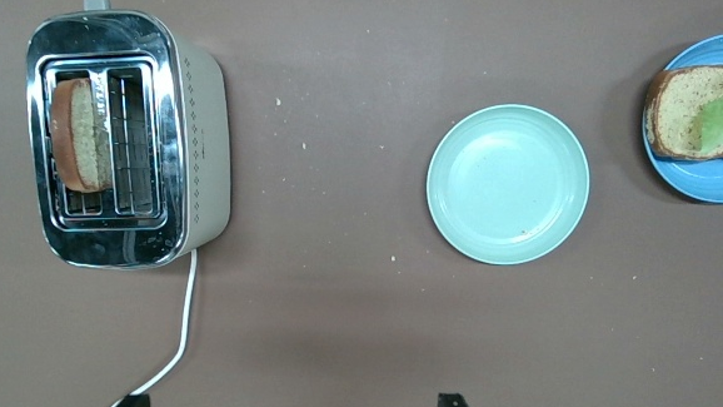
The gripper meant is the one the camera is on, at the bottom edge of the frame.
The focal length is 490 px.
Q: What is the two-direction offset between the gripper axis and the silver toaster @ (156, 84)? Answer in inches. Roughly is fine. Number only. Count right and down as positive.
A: -6, -6
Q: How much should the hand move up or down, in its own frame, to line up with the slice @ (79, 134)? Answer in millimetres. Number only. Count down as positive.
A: -115
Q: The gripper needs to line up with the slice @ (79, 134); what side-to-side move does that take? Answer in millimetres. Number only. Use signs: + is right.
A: -210
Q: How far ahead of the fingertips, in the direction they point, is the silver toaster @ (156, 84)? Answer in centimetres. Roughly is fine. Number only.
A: 30
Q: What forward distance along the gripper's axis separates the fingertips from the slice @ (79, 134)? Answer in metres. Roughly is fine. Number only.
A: 0.27
